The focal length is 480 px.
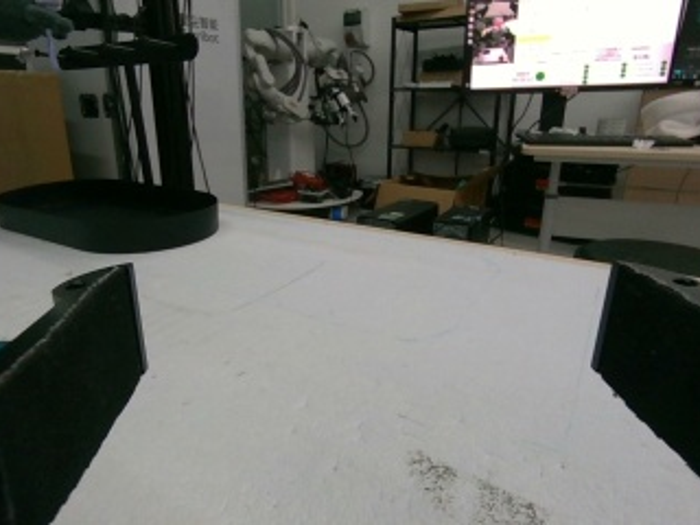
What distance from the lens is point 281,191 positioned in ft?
9.978

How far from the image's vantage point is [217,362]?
25.1 cm

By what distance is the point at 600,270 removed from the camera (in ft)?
1.301

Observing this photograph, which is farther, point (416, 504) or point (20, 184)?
point (20, 184)

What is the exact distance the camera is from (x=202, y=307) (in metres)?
0.317

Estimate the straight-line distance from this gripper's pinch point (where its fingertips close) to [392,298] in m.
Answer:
0.227

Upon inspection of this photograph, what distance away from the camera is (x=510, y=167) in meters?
2.759

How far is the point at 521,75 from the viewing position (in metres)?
1.609

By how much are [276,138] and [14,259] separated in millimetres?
2789

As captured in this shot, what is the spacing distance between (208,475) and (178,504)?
0.016m

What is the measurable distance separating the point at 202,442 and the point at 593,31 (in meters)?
1.712

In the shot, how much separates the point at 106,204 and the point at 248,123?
2.510m

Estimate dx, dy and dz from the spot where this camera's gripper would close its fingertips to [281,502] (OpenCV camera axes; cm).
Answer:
(-2.5, 7.8, 5.3)

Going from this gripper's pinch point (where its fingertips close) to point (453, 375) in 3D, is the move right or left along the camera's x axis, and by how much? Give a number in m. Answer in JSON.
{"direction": "right", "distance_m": 0.051}

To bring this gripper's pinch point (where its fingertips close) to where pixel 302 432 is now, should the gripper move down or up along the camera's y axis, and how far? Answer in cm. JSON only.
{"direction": "down", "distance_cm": 6.5}

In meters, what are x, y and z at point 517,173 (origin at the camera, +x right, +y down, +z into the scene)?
(0.938, -0.501, 2.752)

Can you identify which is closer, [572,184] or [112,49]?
[112,49]

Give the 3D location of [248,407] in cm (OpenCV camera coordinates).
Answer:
(-4.7, 6.7, 21.5)

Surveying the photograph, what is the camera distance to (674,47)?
1.441 m

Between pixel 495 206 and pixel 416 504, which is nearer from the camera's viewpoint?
pixel 416 504

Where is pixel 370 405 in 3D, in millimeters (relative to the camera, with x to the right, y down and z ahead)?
(9, 66, 219)

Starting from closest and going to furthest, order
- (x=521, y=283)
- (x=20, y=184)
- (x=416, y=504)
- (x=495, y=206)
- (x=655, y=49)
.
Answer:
1. (x=416, y=504)
2. (x=521, y=283)
3. (x=655, y=49)
4. (x=20, y=184)
5. (x=495, y=206)

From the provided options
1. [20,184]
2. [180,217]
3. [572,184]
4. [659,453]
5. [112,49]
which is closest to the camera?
[659,453]

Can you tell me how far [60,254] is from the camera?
1.382 feet

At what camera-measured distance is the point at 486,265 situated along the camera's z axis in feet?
1.315

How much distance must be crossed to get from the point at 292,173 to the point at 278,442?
302.2 cm

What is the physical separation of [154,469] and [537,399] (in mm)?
170
